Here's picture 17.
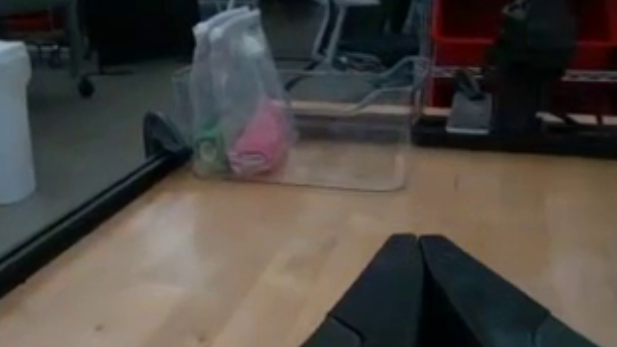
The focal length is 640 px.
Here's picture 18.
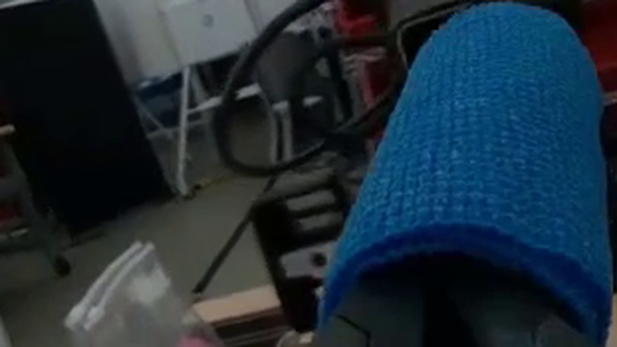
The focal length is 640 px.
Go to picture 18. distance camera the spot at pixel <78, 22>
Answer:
about 4587 mm
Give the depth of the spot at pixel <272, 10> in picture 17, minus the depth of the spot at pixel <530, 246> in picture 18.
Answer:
4980 mm
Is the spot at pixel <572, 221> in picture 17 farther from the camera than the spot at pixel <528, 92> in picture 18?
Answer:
yes
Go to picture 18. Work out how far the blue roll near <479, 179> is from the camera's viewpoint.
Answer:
about 94 mm
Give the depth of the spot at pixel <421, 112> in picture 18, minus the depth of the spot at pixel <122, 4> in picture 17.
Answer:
-4304 mm
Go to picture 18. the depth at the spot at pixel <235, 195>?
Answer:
about 4470 mm
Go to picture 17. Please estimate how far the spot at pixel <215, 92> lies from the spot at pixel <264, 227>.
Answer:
about 156 mm
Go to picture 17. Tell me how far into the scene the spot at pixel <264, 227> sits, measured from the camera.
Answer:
about 565 mm
